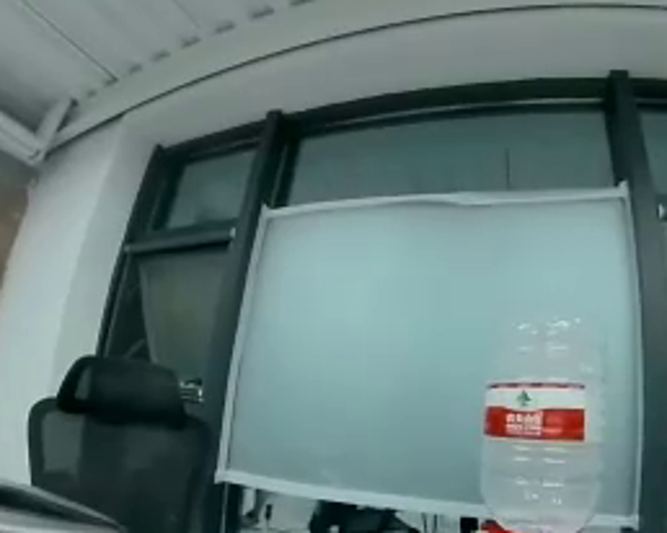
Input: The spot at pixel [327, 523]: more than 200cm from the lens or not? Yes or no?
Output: No.
